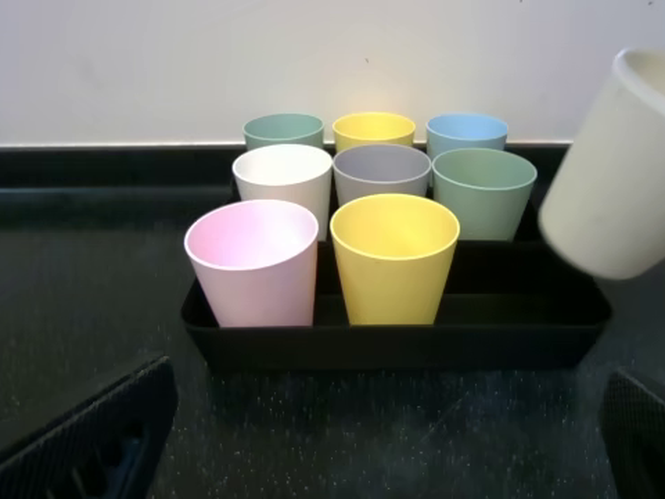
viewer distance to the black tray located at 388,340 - 257 millimeters
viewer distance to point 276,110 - 463 millimeters
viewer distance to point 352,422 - 252 millimeters
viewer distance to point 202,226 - 273 millimeters
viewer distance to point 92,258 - 403 millimeters
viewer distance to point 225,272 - 236 millimeters
